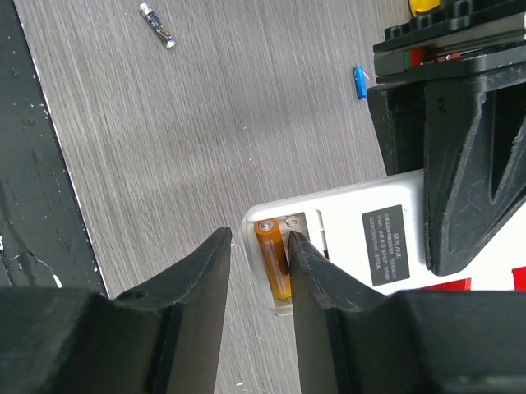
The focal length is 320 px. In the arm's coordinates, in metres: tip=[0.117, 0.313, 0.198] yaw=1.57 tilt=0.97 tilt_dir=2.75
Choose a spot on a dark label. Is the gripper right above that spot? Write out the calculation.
Dark label: at (386, 240)
Spot straight below the gripper: (258, 235)
Gap right in the image ≈ 0.040 m
Gap up in the image ≈ 0.000 m
Image right, in the arm's axes = (cos(yaw), sin(yaw)) = (cos(1.57), sin(1.57)) = (0.001, 1.000)
Image up, in the arm's axes = (-sin(yaw), cos(yaw)) = (-1.000, 0.001)
Move = gap right × image right + gap up × image up = 0.040 × (0.001, 1.000) + 0.000 × (-1.000, 0.001) = (0.000, 0.040) m
New position = tip + move = (0.117, 0.313) + (0.000, 0.040) = (0.117, 0.353) m
Length of the move = √(0.000² + 0.040²) = 0.040 m
Lined up (within 0.02 m)? 0.040 ≥ 0.02, so no
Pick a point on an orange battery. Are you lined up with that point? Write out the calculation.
Orange battery: at (273, 261)
Spot straight below the gripper: (258, 235)
Gap right in the image ≈ 0.000 m
Gap up in the image ≈ -0.010 m
Image right, in the arm's axes = (cos(yaw), sin(yaw)) = (cos(1.57), sin(1.57)) = (0.001, 1.000)
Image up, in the arm's axes = (-sin(yaw), cos(yaw)) = (-1.000, 0.001)
Move = gap right × image right + gap up × image up = 0.000 × (0.001, 1.000) + (-0.010) × (-1.000, 0.001) = (0.010, 0.000) m
New position = tip + move = (0.117, 0.313) + (0.010, 0.000) = (0.127, 0.313) m
Length of the move = √(0.010² + 0.000²) = 0.010 m
Lined up (within 0.02 m)? 0.010 < 0.02, so yes
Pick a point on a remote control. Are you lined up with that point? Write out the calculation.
Remote control: at (362, 231)
Spot straight below the gripper: (258, 235)
Gap right in the image ≈ 0.029 m
Gap up in the image ≈ 0.004 m
Image right, in the arm's axes = (cos(yaw), sin(yaw)) = (cos(1.57), sin(1.57)) = (0.001, 1.000)
Image up, in the arm's axes = (-sin(yaw), cos(yaw)) = (-1.000, 0.001)
Move = gap right × image right + gap up × image up = 0.029 × (0.001, 1.000) + 0.004 × (-1.000, 0.001) = (-0.004, 0.029) m
New position = tip + move = (0.117, 0.313) + (-0.004, 0.029) = (0.113, 0.342) m
Length of the move = √((-0.004)² + 0.029²) = 0.029 m
Lined up (within 0.02 m)? 0.029 ≥ 0.02, so no
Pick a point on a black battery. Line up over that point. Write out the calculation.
Black battery: at (157, 25)
Spot straight below the gripper: (258, 235)
Gap right in the image ≈ -0.015 m
Gap up in the image ≈ 0.174 m
Image right, in the arm's axes = (cos(yaw), sin(yaw)) = (cos(1.57), sin(1.57)) = (0.001, 1.000)
Image up, in the arm's axes = (-sin(yaw), cos(yaw)) = (-1.000, 0.001)
Move = gap right × image right + gap up × image up = -0.015 × (0.001, 1.000) + 0.174 × (-1.000, 0.001) = (-0.174, -0.015) m
New position = tip + move = (0.117, 0.313) + (-0.174, -0.015) = (-0.057, 0.298) m
Length of the move = √((-0.174)² + (-0.015)²) = 0.175 m
Already lined up (within 0.02 m)? 0.175 ≥ 0.02, so no
